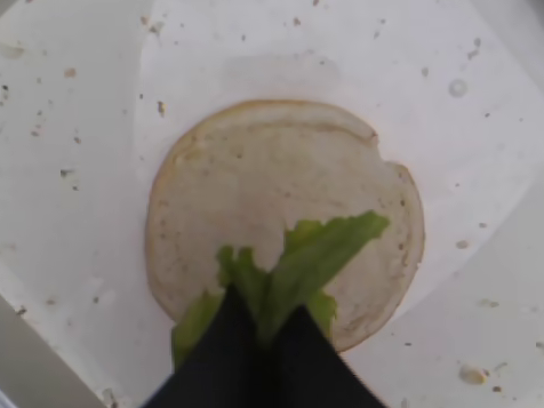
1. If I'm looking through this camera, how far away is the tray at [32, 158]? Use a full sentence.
The camera is separated from the tray at [32, 158] by 7.7 in.
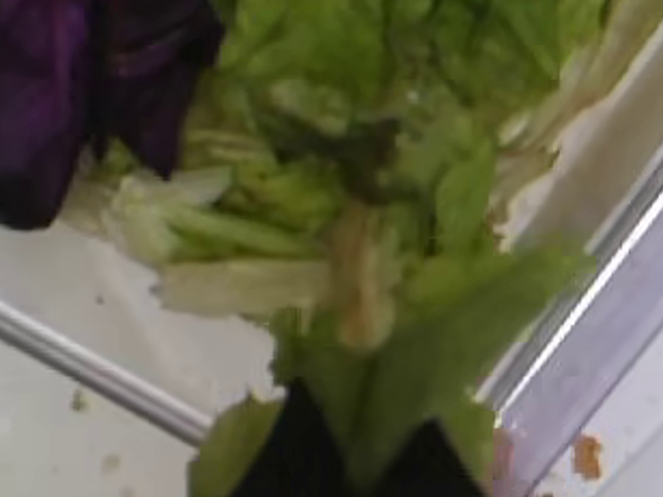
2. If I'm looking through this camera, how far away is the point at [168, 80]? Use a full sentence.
The camera is separated from the point at [168, 80] by 8.1 in.
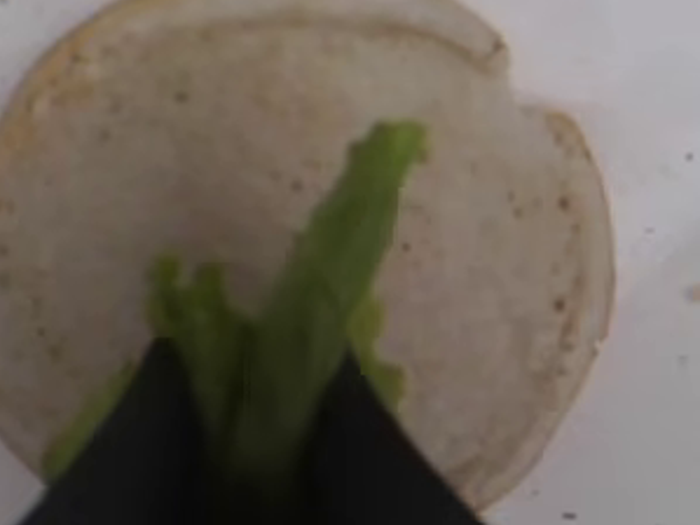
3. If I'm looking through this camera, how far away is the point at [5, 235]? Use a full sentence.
The camera is separated from the point at [5, 235] by 6.4 in.
